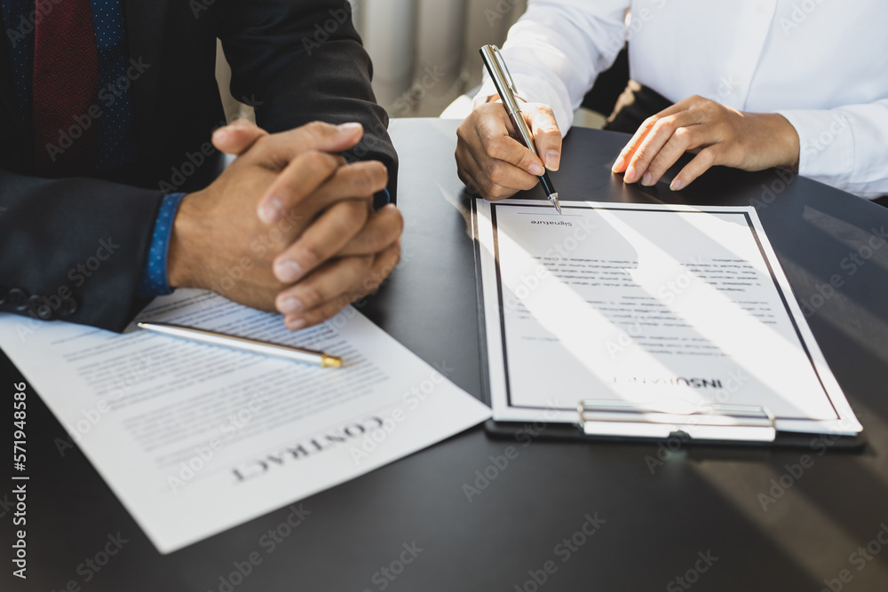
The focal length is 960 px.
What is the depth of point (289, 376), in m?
0.565
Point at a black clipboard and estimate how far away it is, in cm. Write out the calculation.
Position in the image: (578, 430)
Edge pixels: (479, 351), (862, 447)
Apparent span = sqrt((862 - 479)^2 + (447 - 351)^2) = 395 px
True span: about 22.8 cm
Depth = focal length * true span / apparent span = 960 * 22.8 / 395 = 55.4 cm
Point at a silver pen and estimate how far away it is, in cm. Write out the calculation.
Position in the image: (244, 343)
Edge pixels: (136, 324), (340, 363)
Apparent span = sqrt((340 - 136)^2 + (363 - 324)^2) = 208 px
True span: about 12.6 cm
Depth = focal length * true span / apparent span = 960 * 12.6 / 208 = 58.2 cm
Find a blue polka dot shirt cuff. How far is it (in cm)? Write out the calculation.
Position in the image: (159, 250)
Edge pixels: (149, 297), (171, 193)
Apparent span = sqrt((171 - 149)^2 + (297 - 193)^2) = 106 px
True span: about 6.8 cm
Depth = focal length * true span / apparent span = 960 * 6.8 / 106 = 61.6 cm
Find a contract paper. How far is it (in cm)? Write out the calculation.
Position in the image: (646, 314)
Edge pixels: (483, 277), (824, 359)
Apparent span = sqrt((824 - 483)^2 + (359 - 277)^2) = 351 px
True span: about 23.2 cm
Depth = focal length * true span / apparent span = 960 * 23.2 / 351 = 63.5 cm
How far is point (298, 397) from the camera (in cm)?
55.1
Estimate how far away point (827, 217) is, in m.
0.781
